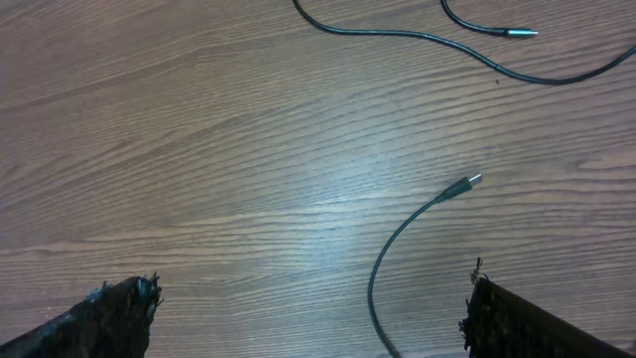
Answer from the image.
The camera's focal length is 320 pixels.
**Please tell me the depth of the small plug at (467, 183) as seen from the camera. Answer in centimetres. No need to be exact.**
33 cm

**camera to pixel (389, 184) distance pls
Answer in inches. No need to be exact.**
14 in

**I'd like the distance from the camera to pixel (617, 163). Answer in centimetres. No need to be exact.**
31 cm

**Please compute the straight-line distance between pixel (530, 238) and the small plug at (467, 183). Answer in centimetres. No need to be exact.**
8 cm

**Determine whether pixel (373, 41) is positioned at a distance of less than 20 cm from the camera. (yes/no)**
no

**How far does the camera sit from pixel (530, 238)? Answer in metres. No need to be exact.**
0.32 m

